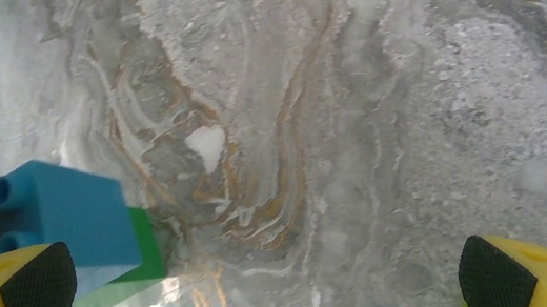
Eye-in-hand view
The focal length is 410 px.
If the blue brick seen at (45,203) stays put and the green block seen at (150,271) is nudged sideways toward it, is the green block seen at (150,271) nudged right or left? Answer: left
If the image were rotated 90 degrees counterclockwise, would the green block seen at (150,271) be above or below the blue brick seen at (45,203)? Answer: above
